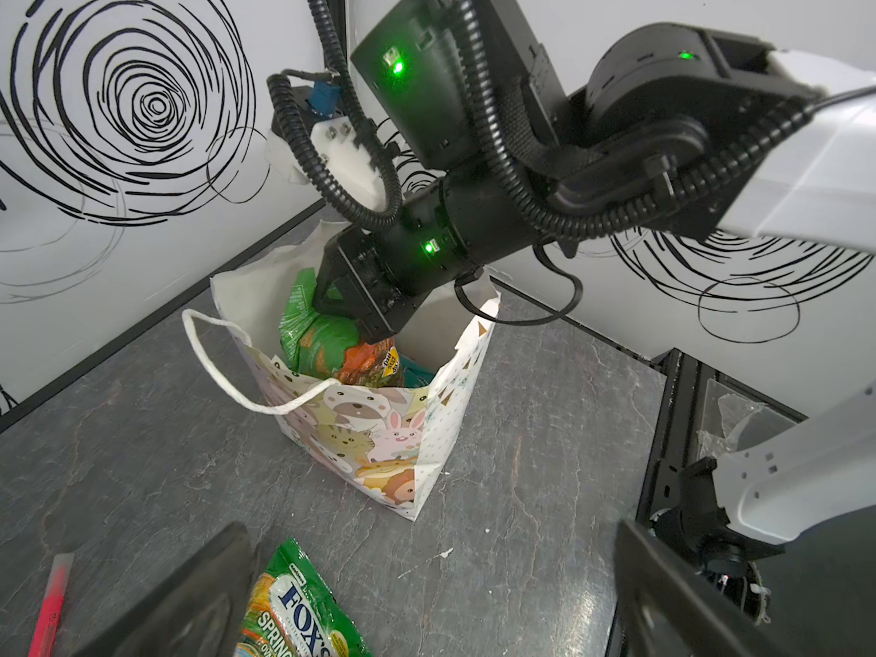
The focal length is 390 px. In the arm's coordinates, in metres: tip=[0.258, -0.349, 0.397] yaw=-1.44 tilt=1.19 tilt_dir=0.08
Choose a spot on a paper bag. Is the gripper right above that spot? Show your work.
Paper bag: at (364, 438)
Spot straight below the gripper: (387, 640)
Gap right in the picture ≈ -0.034 m
Gap up in the picture ≈ 0.113 m
Picture right, in the arm's axes = (cos(yaw), sin(yaw)) = (cos(-1.44), sin(-1.44)) = (0.130, -0.991)
Picture up, in the arm's axes = (-sin(yaw), cos(yaw)) = (0.991, 0.130)
Move = gap right × picture right + gap up × picture up = -0.034 × (0.130, -0.991) + 0.113 × (0.991, 0.130) = (0.108, 0.048) m
Goal = tip + move = (0.258, -0.349) + (0.108, 0.048) = (0.366, -0.301) m
Distance to move = √(0.108² + 0.048²) = 0.118 m
Lined up (within 0.02 m)? 0.118 ≥ 0.02, so no
